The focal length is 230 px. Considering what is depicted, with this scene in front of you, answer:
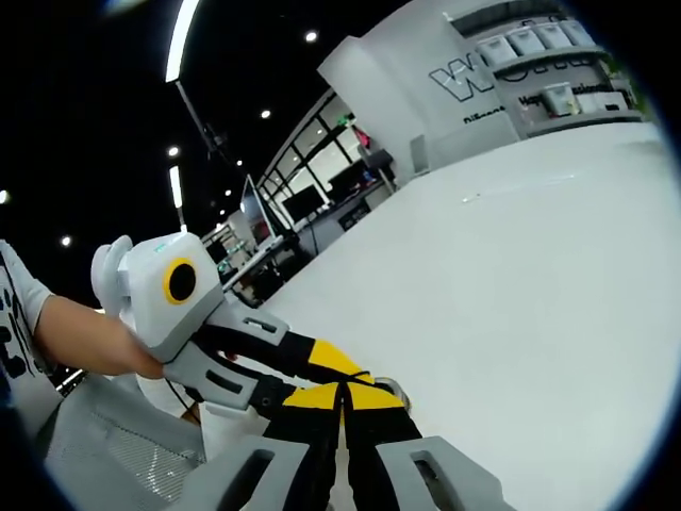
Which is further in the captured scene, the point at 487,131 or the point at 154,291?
the point at 487,131

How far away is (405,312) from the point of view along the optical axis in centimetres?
22.9

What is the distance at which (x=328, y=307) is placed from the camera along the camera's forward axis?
1.186ft

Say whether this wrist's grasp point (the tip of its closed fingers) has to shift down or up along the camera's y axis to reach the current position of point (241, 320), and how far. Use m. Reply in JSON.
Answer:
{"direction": "up", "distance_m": 0.026}

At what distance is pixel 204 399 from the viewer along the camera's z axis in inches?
4.02

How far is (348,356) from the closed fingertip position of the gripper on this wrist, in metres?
0.099

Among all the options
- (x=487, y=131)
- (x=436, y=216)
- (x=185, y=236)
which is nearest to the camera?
(x=185, y=236)

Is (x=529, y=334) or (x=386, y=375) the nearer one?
(x=529, y=334)

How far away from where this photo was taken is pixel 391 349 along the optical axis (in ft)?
0.635

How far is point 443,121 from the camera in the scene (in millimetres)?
1695

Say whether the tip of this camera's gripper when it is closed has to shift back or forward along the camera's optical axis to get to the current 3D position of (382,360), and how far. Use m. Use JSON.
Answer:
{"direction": "forward", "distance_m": 0.062}

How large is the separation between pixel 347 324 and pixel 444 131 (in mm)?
2307

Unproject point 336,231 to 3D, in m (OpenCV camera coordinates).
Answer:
(-0.050, -0.389, 2.115)

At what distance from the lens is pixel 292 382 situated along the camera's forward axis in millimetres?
232

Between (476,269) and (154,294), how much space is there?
0.276 metres

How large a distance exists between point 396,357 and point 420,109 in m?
2.428

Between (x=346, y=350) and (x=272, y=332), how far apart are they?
10.4cm

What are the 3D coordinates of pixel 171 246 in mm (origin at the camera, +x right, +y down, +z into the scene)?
(-101, -15, 105)

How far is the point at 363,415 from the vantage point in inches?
2.89

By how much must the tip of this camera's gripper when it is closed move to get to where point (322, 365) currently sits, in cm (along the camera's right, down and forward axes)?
(-1.6, -0.2, 0.9)

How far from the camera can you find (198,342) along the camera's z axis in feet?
0.427

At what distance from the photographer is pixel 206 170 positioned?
2796 mm

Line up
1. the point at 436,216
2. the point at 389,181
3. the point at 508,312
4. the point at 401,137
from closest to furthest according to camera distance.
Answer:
the point at 508,312 < the point at 436,216 < the point at 401,137 < the point at 389,181

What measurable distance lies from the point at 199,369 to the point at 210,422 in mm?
221

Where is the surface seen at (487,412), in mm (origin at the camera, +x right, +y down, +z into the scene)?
(84, 81, 91)

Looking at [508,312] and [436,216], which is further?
[436,216]

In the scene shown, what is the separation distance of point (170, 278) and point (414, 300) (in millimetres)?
226
